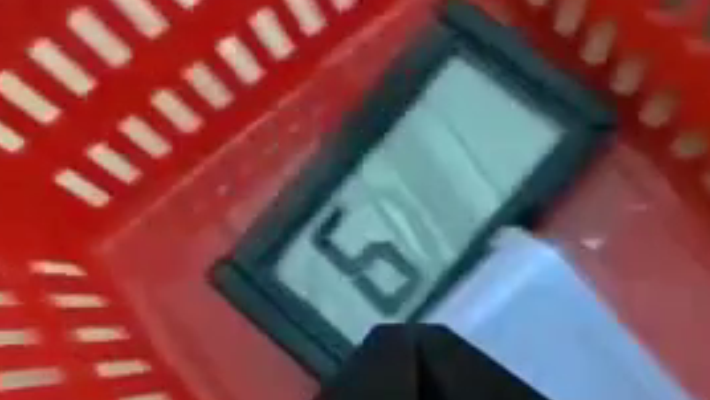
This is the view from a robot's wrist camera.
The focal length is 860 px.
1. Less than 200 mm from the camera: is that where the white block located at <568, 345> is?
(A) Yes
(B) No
(A) Yes
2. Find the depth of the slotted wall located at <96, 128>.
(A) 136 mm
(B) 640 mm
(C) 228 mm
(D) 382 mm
(A) 136 mm
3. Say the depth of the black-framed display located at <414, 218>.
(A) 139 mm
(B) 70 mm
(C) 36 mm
(A) 139 mm
